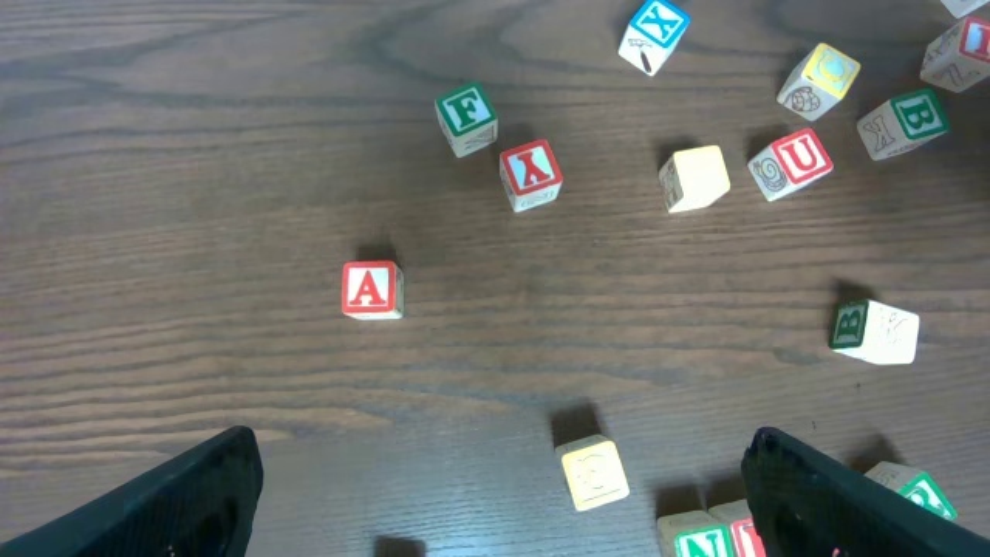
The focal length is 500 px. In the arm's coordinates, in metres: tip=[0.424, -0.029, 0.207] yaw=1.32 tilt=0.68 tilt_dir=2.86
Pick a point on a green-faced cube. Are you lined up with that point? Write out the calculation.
Green-faced cube: pixel (466, 110)
Where the gripper would land if lowered vertically: (485, 413)
Gap right in the picture ≈ -0.016 m
Gap up in the picture ≈ 0.180 m
Picture right, in the arm's axes = (cos(yaw), sin(yaw)) = (cos(1.32), sin(1.32)) = (0.248, 0.969)
Picture up, in the arm's axes = (-sin(yaw), cos(yaw)) = (-0.969, 0.248)
Move = gap right × picture right + gap up × picture up = -0.016 × (0.248, 0.969) + 0.180 × (-0.969, 0.248) = (-0.178, 0.029) m
Target = tip + move = (0.424, -0.029) + (-0.178, 0.029) = (0.246, 0.000) m
Distance to move = √((-0.178)² + 0.029²) = 0.180 m
Lined up (within 0.02 m)? 0.180 ≥ 0.02, so no
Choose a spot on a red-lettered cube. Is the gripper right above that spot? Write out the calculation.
Red-lettered cube: pixel (373, 291)
Where the gripper would land if lowered vertically: (485, 413)
Gap right in the picture ≈ -0.066 m
Gap up in the picture ≈ 0.067 m
Picture right, in the arm's axes = (cos(yaw), sin(yaw)) = (cos(1.32), sin(1.32)) = (0.248, 0.969)
Picture up, in the arm's axes = (-sin(yaw), cos(yaw)) = (-0.969, 0.248)
Move = gap right × picture right + gap up × picture up = -0.066 × (0.248, 0.969) + 0.067 × (-0.969, 0.248) = (-0.081, -0.047) m
Target = tip + move = (0.424, -0.029) + (-0.081, -0.047) = (0.343, -0.076) m
Distance to move = √((-0.081)² + (-0.047)²) = 0.094 m
Lined up (within 0.02 m)? 0.094 ≥ 0.02, so no
